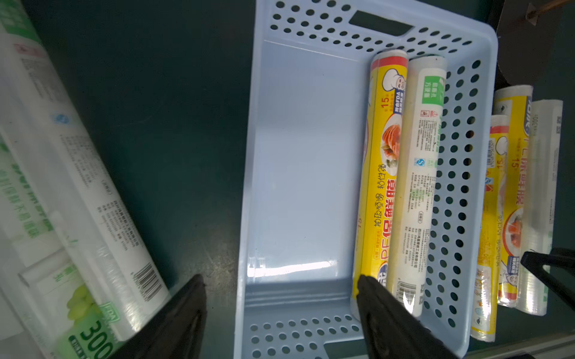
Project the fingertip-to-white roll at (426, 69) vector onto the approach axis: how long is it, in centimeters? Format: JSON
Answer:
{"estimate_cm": 19.8}
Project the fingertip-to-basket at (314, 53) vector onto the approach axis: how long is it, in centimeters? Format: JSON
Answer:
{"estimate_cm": 22.1}
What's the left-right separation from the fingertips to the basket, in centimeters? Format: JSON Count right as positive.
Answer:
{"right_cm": 3.6}
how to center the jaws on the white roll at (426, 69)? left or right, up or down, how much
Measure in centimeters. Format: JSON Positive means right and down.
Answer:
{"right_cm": 16.4, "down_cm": -8.7}
